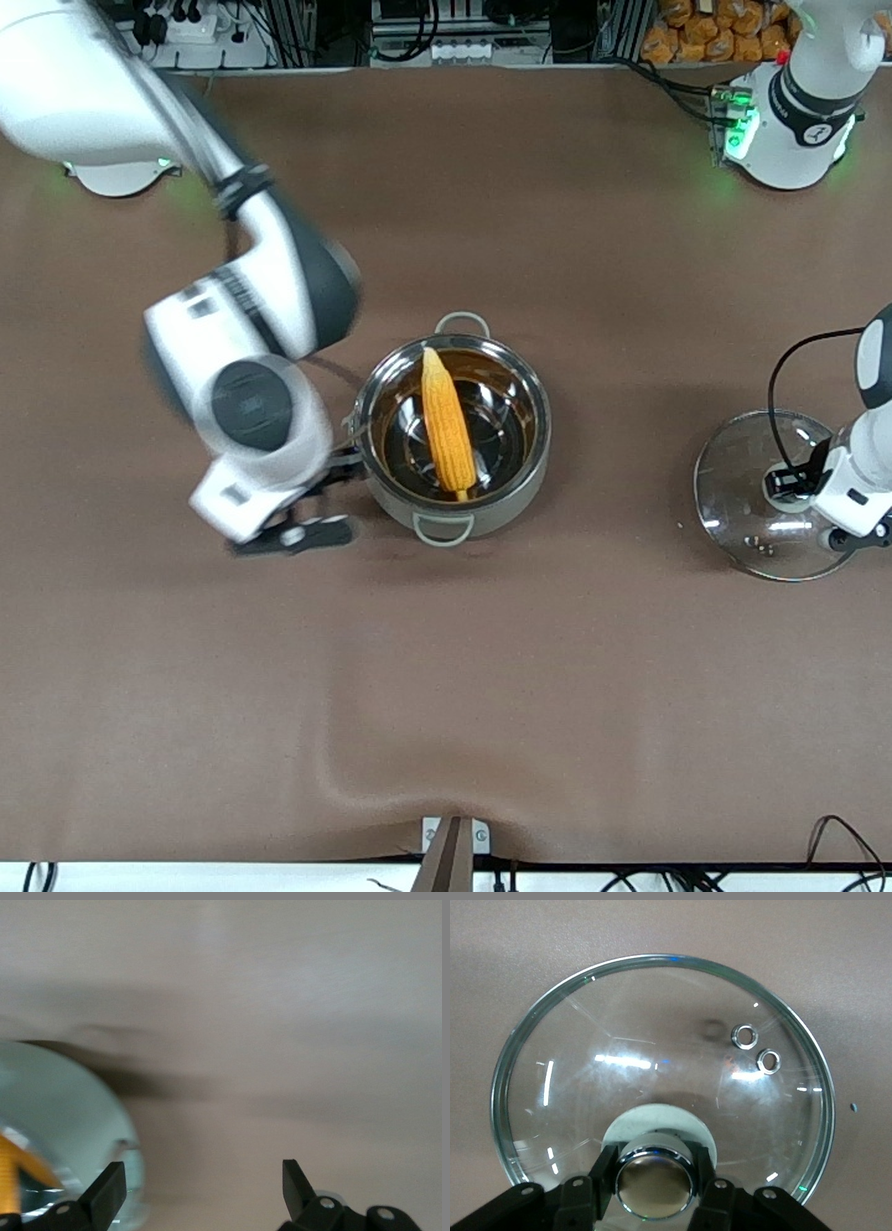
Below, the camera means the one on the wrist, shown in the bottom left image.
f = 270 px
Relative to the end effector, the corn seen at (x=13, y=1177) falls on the left.
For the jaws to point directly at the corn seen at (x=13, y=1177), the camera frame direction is down.
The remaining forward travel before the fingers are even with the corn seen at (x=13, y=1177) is 7 cm.
